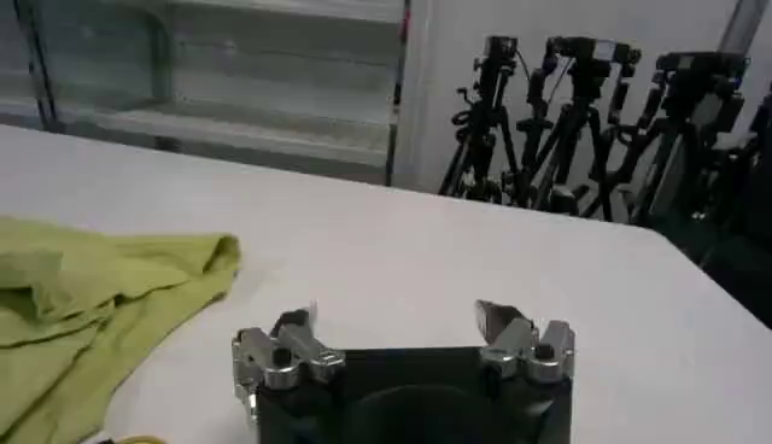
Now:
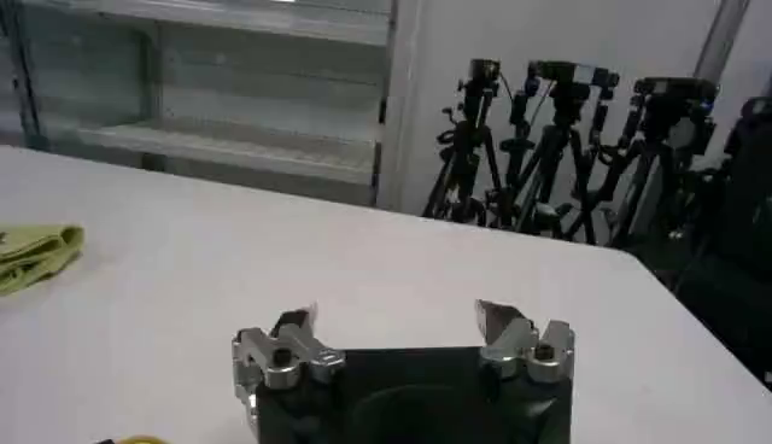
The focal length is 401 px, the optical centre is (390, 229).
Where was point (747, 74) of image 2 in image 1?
out of view
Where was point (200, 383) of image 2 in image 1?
[225, 358]
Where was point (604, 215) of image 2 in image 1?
[623, 196]
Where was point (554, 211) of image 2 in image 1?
[571, 193]
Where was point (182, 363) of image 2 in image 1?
[206, 339]
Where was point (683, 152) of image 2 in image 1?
[708, 130]
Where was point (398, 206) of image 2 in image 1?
[415, 187]
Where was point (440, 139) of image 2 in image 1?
[455, 120]
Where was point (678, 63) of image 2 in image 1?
[702, 38]
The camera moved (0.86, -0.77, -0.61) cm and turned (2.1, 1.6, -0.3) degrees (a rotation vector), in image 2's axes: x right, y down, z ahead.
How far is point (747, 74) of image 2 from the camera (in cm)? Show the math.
Match in image 1: out of view, so can't triangulate
Estimated depth ~ 141.9 cm
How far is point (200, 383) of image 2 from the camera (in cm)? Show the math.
Match in image 1: (225, 358)
Lens distortion: small
With the camera's turn undone = (225, 358) rotated by (-2.1, -1.6, 0.3) degrees = (209, 375)
Parallax in x = 209 - 200 = 9 px, too small to triangulate
Estimated depth ~ 27.3 cm
